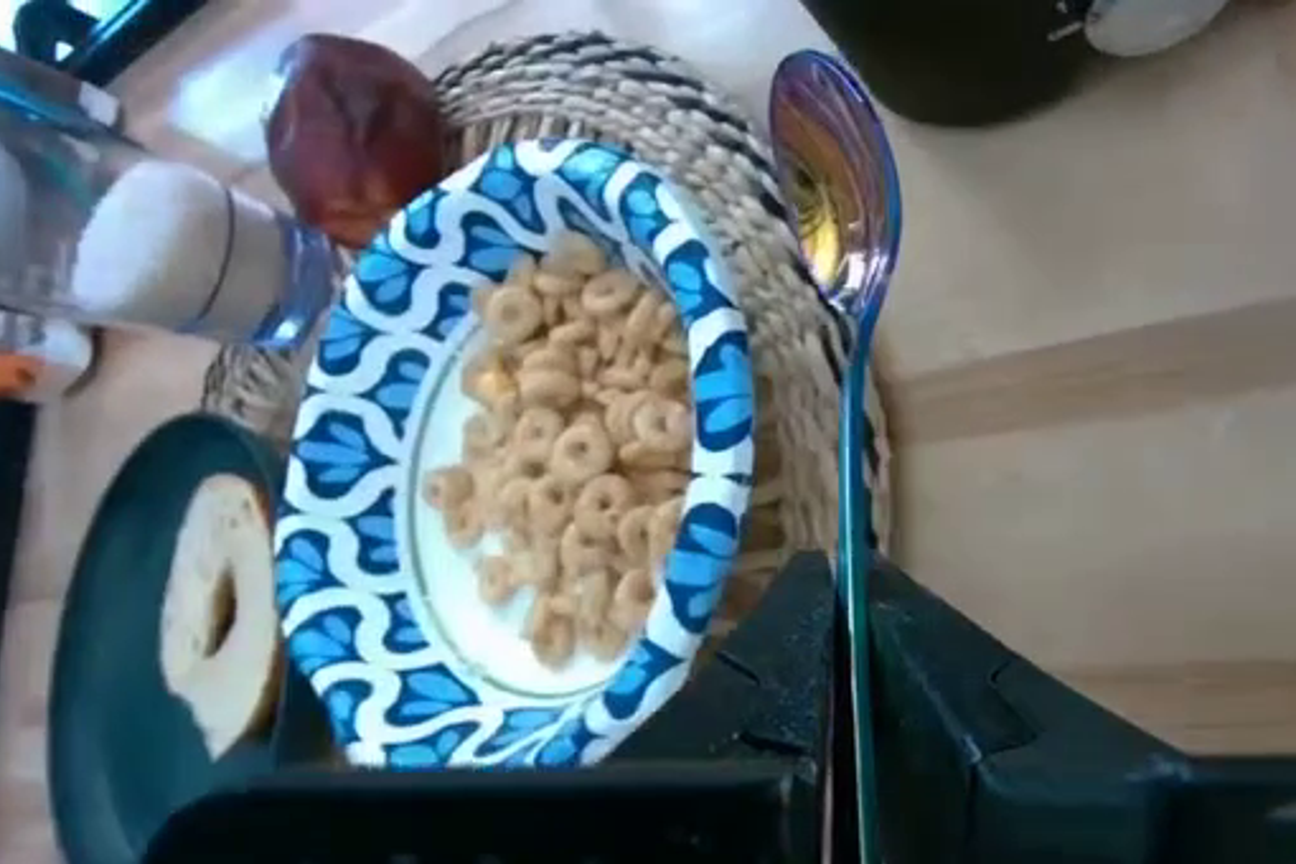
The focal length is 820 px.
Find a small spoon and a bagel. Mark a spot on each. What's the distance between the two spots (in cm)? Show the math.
Small spoon: pixel (837, 166), depth ≈ 12.0 cm
Bagel: pixel (222, 621), depth ≈ 32.9 cm
Gap across the image ≈ 25.5 cm
Depth gap = 32.9 − 12.0 = 20.9 cm
Distance = √(gap across the image² + depth gap²) = √(25.5² + 20.9²) = 33.0 cm
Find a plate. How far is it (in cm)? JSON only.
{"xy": [435, 687], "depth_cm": 24.3}
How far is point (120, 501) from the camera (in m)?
0.36
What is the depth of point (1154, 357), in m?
0.17
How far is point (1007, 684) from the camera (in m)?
0.07
